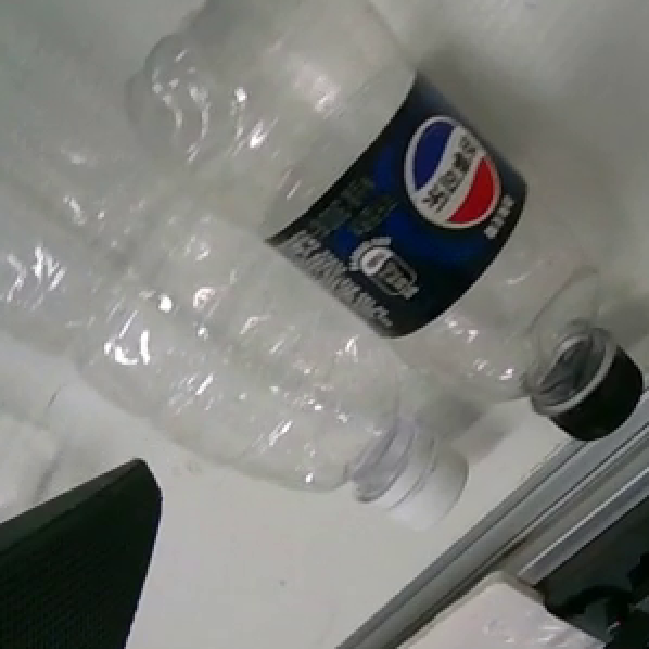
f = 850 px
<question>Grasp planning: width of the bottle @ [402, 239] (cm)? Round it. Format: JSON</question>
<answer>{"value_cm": 5}</answer>
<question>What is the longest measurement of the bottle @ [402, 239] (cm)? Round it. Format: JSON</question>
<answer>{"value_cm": 16}</answer>
